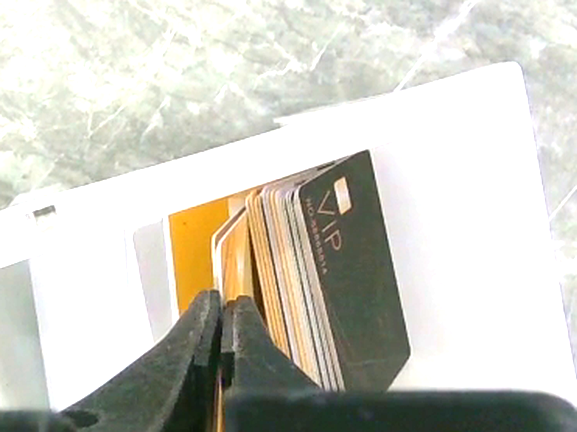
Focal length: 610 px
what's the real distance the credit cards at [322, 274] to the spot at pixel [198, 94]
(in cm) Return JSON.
{"estimate_cm": 7.7}
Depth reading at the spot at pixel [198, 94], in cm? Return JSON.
{"estimate_cm": 21.0}
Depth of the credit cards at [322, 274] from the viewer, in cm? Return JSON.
{"estimate_cm": 18.6}
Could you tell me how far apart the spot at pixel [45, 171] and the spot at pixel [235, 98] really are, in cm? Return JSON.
{"estimate_cm": 6.9}
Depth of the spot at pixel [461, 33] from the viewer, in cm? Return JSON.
{"estimate_cm": 24.9}
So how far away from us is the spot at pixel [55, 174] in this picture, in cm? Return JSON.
{"estimate_cm": 19.4}
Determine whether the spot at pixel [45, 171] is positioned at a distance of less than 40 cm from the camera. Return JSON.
{"estimate": true}
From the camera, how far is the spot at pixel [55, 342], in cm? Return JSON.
{"estimate_cm": 20.3}
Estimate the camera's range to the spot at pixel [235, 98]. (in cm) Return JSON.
{"estimate_cm": 21.6}
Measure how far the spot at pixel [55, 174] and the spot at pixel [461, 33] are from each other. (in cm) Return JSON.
{"estimate_cm": 16.5}
